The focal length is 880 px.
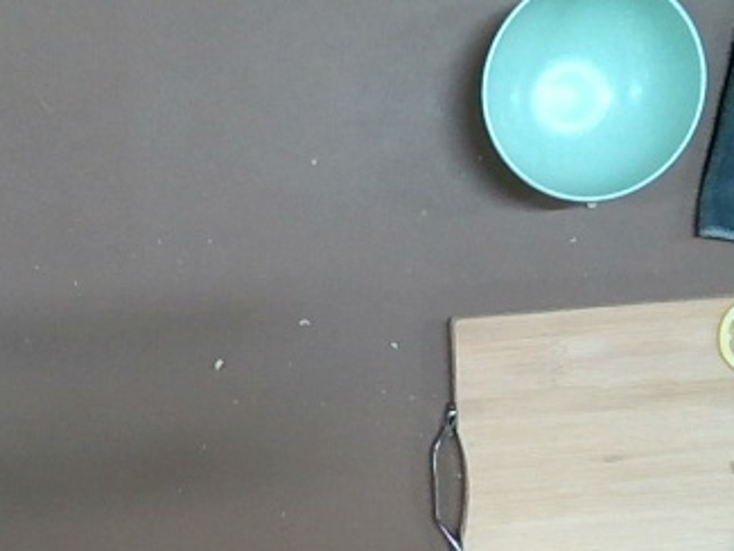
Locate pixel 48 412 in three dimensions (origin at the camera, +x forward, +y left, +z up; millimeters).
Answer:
(599, 227, -97)

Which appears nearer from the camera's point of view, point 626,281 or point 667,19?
point 667,19

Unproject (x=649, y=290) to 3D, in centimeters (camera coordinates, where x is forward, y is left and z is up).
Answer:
(61.7, -19.2, -1.2)

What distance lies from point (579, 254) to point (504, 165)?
79mm

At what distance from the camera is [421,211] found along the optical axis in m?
0.602

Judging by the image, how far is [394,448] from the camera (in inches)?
24.31

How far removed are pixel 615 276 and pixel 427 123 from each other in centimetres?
16.5

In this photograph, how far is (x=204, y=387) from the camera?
605mm

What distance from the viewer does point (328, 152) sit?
59.5 centimetres

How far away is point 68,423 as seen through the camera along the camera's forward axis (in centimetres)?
60.1

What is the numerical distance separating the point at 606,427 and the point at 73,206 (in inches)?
15.60

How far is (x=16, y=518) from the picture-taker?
0.605 meters

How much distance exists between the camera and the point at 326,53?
0.588 metres

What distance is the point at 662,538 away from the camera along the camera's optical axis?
24.54 inches

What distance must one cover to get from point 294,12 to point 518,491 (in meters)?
0.357

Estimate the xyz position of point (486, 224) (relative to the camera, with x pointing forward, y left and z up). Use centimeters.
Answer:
(60.6, -7.9, 3.3)

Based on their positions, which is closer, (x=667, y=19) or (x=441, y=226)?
(x=667, y=19)

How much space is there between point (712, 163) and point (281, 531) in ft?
1.271

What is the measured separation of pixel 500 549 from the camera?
24.32 inches

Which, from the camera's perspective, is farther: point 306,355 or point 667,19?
point 306,355

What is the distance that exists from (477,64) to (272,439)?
28.8cm
